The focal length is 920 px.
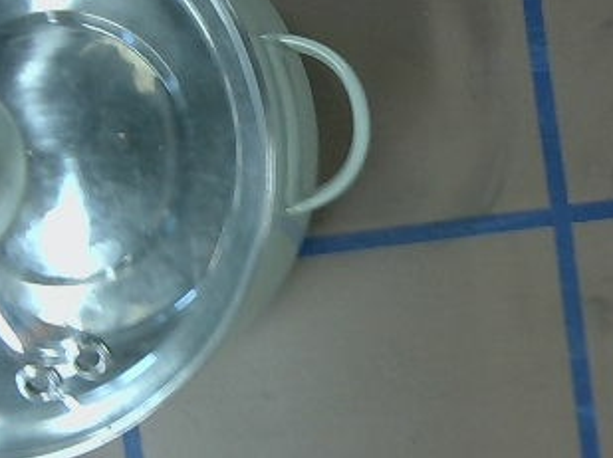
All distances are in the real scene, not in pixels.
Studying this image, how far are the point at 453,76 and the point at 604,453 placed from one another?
0.707 feet

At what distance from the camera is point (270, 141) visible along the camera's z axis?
0.355 meters

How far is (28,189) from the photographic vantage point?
338mm

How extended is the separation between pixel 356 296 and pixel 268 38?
180 mm

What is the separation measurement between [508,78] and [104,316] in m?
0.234

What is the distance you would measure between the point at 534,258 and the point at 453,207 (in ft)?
0.166

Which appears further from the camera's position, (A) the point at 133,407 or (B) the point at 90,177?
(B) the point at 90,177

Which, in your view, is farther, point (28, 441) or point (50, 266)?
point (50, 266)

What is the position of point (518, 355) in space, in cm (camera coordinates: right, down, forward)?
(11.3, 6.7, 48.7)

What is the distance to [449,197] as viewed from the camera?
48.0 centimetres

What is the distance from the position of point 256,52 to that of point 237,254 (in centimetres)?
7.9

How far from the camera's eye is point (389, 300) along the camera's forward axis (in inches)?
19.35

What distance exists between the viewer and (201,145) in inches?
16.54

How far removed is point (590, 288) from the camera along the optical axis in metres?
0.477

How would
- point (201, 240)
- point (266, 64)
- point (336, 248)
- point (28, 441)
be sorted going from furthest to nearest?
1. point (336, 248)
2. point (201, 240)
3. point (28, 441)
4. point (266, 64)

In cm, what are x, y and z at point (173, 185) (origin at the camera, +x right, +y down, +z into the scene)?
(-6.2, -2.1, 43.3)

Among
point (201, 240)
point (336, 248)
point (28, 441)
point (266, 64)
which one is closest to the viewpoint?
point (266, 64)

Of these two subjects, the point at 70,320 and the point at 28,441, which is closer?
the point at 28,441

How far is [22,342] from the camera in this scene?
0.417m

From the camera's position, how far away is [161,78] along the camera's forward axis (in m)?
0.426

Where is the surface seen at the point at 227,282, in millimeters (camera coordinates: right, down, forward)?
(-31, 21, 366)

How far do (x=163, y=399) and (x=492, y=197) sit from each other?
0.668 feet

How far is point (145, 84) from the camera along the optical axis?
432 millimetres
